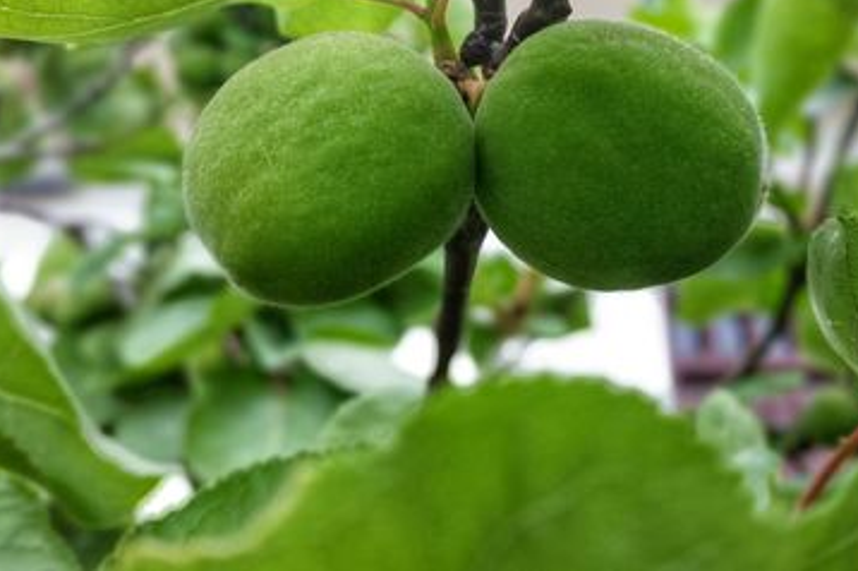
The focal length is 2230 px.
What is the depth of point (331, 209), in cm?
27.1
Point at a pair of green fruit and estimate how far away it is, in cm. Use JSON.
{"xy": [526, 157], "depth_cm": 27.6}
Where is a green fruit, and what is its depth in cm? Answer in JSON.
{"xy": [617, 157], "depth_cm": 27.3}
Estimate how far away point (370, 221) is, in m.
0.271
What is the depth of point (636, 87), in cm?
27.6
